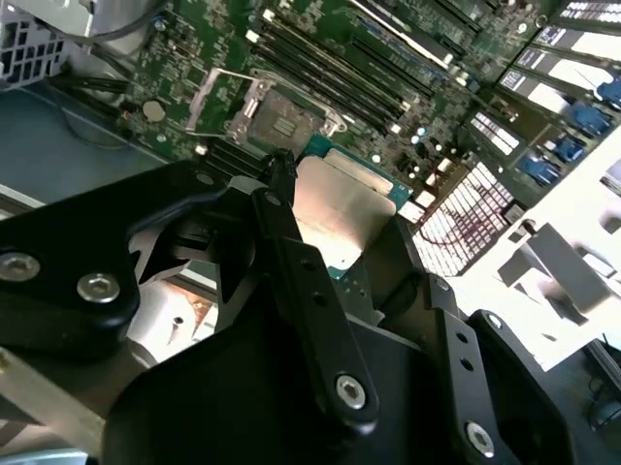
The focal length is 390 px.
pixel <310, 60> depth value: 33.8 cm.
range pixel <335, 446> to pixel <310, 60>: 33.2 cm.
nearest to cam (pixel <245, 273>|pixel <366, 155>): Pixel <245, 273>.
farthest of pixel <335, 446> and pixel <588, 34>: Pixel <588, 34>.
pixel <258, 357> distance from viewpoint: 7.1 cm.
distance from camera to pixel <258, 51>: 33.3 cm.
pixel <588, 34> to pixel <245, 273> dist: 32.8 cm.
